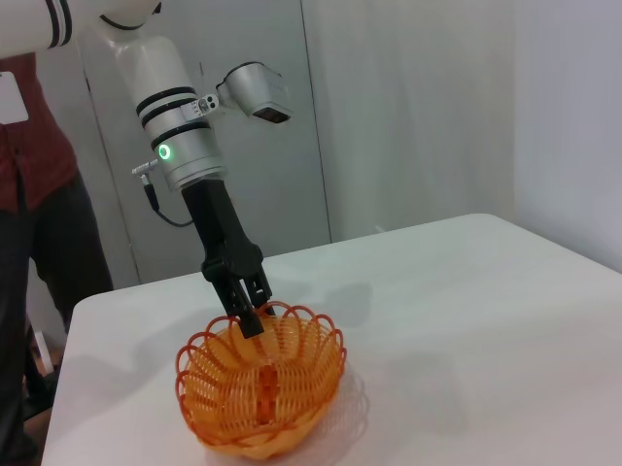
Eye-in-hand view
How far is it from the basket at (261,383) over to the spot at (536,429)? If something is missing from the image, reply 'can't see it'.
226 millimeters
